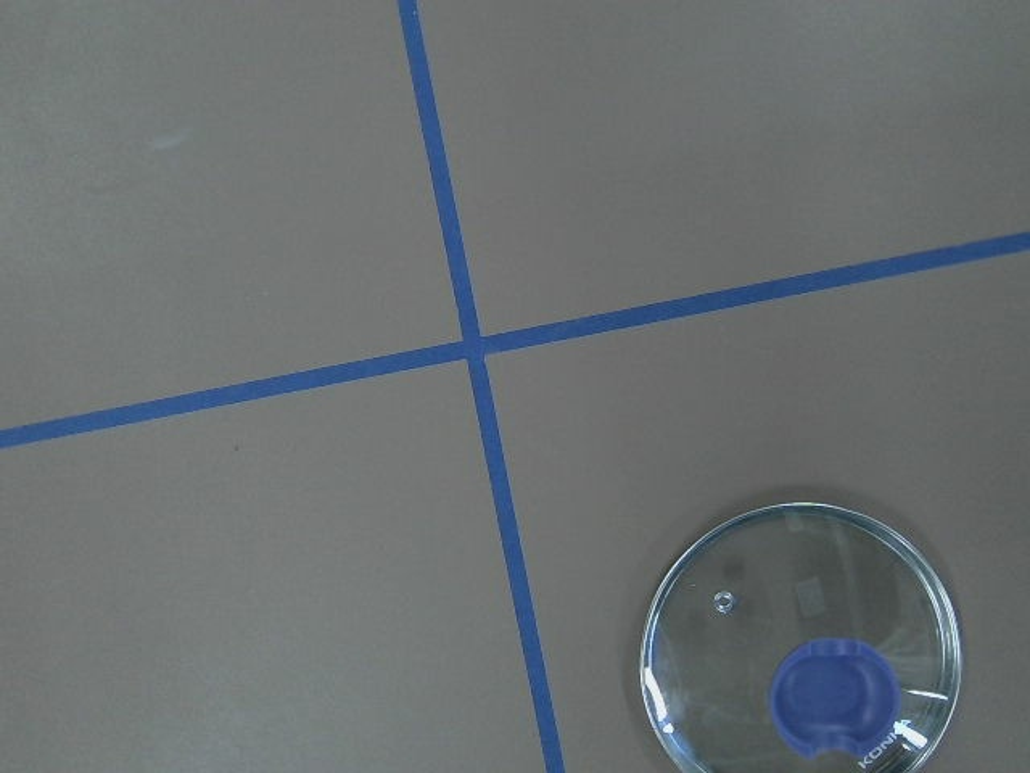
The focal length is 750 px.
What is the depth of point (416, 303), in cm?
41.0
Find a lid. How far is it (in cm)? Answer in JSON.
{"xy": [799, 651], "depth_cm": 35.9}
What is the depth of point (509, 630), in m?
0.415
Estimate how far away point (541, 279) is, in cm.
40.9
